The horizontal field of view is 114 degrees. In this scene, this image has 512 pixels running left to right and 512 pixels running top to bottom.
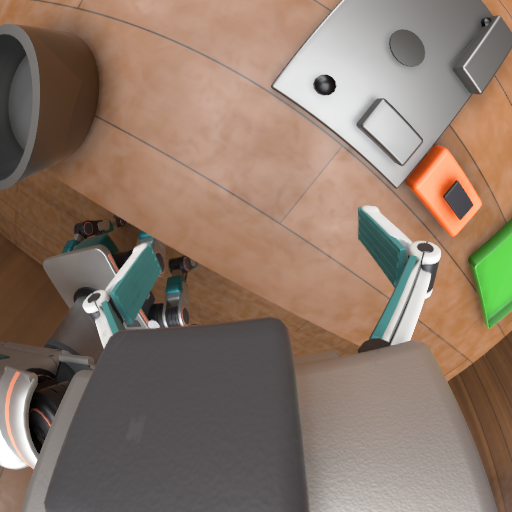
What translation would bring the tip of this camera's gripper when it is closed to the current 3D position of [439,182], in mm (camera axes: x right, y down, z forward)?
(251, -89, 106)

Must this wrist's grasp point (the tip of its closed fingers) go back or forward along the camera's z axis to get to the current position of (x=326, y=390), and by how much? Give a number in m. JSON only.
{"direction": "back", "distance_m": 0.128}

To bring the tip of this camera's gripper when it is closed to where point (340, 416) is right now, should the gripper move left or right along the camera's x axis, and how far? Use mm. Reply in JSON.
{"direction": "right", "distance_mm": 17}

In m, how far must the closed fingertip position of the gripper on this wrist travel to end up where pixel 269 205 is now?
0.19

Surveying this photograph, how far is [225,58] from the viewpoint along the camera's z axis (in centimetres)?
24.5

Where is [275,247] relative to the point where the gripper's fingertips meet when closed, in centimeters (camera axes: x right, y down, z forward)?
(3.1, -0.2, 21.4)

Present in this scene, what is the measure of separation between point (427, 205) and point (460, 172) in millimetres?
72

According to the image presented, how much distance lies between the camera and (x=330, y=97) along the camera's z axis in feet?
0.85

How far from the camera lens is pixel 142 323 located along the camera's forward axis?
72.1 cm

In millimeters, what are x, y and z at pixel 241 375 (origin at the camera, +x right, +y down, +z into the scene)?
(-2, 14, 29)

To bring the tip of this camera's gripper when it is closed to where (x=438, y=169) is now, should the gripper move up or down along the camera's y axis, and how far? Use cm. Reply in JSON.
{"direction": "up", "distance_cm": 10.4}

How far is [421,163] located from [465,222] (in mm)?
124

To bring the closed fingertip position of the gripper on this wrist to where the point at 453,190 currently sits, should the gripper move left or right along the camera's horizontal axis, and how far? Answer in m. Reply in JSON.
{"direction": "right", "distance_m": 0.265}

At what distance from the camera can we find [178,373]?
0.03 m

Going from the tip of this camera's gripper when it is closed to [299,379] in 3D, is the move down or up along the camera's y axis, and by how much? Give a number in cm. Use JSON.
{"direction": "down", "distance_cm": 3.6}

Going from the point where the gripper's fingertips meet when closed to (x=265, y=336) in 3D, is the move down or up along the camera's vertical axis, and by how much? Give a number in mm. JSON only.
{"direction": "down", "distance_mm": 22}

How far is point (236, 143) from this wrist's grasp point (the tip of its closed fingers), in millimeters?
189

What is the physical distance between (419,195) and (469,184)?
9.2 cm

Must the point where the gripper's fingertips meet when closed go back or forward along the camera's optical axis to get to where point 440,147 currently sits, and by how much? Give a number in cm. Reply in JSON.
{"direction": "forward", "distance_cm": 9.1}

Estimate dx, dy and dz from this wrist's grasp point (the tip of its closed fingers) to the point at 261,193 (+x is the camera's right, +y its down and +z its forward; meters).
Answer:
(0.009, -0.073, 0.169)
